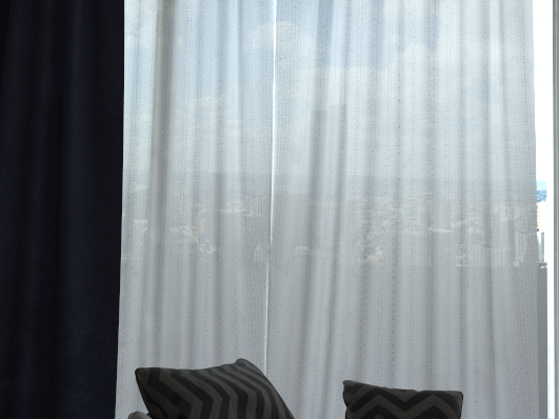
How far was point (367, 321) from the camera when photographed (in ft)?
12.4

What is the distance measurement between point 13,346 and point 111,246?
547mm

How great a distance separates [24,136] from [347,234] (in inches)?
54.4

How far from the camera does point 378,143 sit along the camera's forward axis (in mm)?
3849

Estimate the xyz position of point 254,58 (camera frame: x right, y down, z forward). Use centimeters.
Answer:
(-11, -64, 394)

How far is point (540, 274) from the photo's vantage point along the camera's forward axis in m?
3.90

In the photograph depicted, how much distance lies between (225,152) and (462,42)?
1098 millimetres

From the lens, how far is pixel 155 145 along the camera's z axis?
12.9ft

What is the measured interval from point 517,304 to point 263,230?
1.09 meters

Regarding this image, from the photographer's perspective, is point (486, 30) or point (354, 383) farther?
point (486, 30)

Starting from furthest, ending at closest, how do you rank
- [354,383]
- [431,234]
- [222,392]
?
[431,234] → [354,383] → [222,392]

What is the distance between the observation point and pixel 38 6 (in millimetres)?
3918

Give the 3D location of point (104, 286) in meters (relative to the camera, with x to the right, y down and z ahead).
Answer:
(-0.70, 0.31, 3.84)

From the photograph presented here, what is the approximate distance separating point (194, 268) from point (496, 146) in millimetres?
1360

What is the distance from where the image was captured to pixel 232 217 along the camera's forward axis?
12.8ft

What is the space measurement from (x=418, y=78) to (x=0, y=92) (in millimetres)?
1722

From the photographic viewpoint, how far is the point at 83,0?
393cm

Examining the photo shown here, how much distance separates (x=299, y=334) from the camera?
12.5 ft

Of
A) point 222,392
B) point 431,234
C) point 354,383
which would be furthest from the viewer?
point 431,234

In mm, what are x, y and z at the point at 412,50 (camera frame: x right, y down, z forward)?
(568, -684, 3936)

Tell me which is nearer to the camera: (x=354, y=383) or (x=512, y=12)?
(x=354, y=383)

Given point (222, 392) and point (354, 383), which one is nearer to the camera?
point (222, 392)

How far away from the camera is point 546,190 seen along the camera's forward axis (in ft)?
12.9
